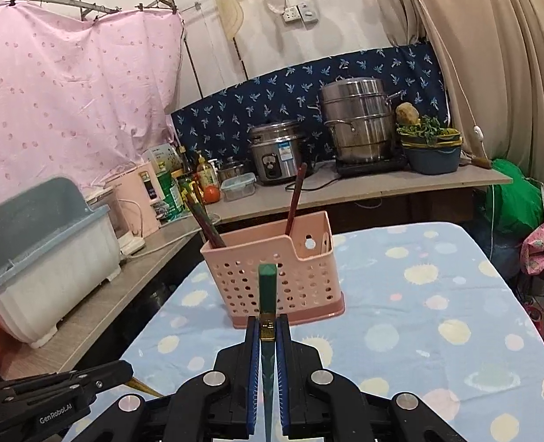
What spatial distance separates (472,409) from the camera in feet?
0.564

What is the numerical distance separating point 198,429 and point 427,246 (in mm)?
550

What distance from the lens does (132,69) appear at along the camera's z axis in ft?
3.561

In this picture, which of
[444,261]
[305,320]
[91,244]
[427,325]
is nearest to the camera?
[427,325]

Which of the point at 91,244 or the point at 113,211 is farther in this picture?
the point at 113,211

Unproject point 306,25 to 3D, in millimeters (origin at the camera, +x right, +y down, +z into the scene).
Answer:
(183, -1074, 1203)

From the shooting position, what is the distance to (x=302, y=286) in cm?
37.9

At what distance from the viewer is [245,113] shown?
4.468 feet

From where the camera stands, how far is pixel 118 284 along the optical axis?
1.908 ft

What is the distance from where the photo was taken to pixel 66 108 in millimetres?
743

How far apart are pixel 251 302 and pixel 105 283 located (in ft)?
1.494

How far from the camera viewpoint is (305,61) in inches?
50.76

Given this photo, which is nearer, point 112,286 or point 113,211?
point 112,286

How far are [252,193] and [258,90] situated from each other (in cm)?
58.3

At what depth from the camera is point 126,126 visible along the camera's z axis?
44.49 inches

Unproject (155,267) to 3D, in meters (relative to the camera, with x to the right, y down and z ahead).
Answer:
(-0.284, 0.107, 0.619)

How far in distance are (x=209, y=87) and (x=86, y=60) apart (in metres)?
0.738

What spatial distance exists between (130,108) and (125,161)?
30.1 cm

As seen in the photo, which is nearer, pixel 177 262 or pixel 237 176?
pixel 177 262

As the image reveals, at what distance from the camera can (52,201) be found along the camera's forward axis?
594 millimetres

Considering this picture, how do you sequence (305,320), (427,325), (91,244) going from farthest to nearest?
(91,244), (305,320), (427,325)

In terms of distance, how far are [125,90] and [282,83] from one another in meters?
0.765

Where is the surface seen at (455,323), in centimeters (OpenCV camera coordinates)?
(25.0, 12.9, 29.0)
